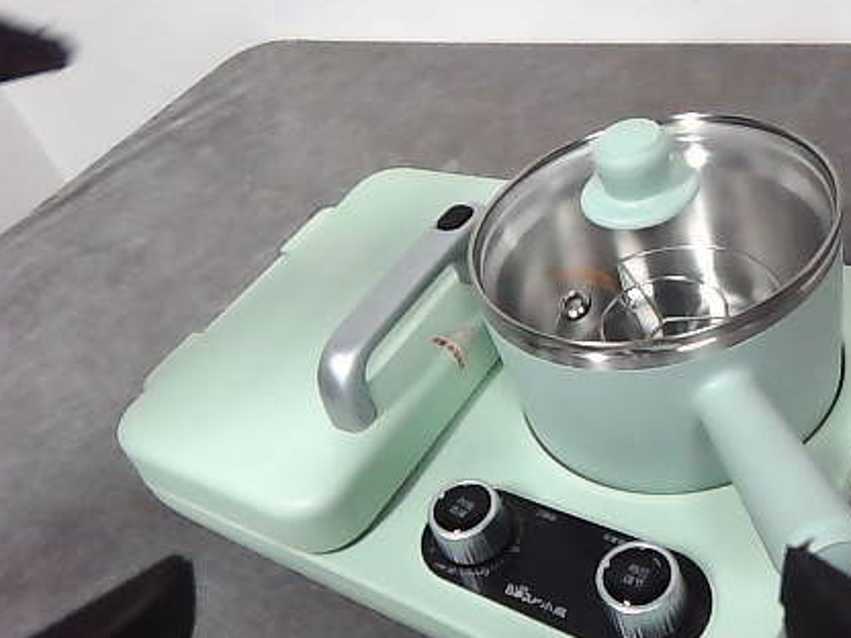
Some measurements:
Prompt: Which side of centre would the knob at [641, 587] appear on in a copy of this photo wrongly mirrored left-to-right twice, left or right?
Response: right

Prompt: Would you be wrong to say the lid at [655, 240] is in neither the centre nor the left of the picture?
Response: no

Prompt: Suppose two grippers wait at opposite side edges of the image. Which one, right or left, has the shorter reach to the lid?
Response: right

